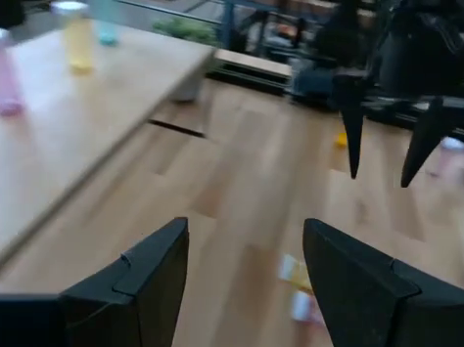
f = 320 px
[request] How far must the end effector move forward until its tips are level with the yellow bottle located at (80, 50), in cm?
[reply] Approximately 24.7 centimetres.
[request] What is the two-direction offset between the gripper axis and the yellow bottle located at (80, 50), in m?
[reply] It's 0.155 metres left and 0.069 metres up.
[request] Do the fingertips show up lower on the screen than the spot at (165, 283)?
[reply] No.
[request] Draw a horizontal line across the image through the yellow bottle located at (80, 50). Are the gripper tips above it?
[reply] No.
